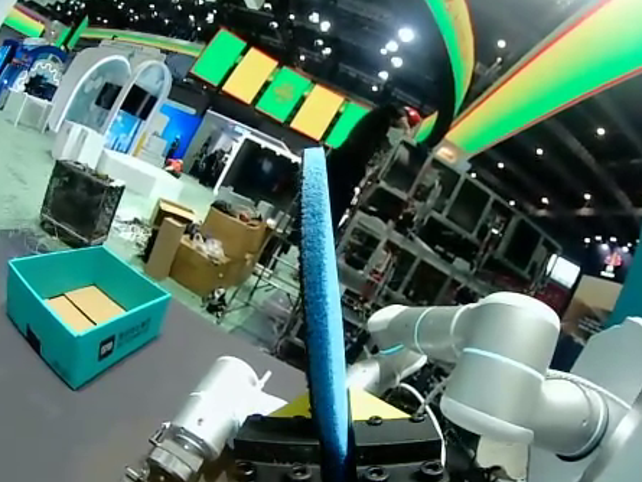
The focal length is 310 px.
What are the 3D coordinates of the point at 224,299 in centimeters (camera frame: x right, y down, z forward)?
(-96.3, 55.5, 288.1)

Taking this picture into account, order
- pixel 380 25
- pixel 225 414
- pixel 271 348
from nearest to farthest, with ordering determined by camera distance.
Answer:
1. pixel 225 414
2. pixel 271 348
3. pixel 380 25

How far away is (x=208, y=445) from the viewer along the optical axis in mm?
366

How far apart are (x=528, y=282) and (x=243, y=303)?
286.3 centimetres

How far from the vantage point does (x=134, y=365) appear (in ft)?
1.963

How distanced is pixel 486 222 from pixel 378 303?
3.685ft

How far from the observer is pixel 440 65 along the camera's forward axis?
4.455 m

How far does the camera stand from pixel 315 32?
5627mm

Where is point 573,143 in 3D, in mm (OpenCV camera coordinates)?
(4644, -2043, 4093)

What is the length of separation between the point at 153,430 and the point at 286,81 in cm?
731.8

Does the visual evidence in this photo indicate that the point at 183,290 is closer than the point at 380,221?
No

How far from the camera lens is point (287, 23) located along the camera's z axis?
5624mm

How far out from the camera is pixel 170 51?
5769 millimetres

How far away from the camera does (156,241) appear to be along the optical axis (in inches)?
107.17

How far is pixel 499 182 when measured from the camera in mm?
6344

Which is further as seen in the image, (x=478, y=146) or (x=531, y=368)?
(x=478, y=146)

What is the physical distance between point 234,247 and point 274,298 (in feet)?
2.973

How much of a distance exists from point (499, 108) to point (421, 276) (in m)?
3.938

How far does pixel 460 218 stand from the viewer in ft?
7.474

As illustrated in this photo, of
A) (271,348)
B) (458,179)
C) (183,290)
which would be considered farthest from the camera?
(183,290)

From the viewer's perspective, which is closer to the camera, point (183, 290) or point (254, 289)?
point (183, 290)

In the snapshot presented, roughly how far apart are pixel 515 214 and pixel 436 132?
3.997m

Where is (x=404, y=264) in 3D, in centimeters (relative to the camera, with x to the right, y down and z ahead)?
(67.0, 18.6, 238.9)
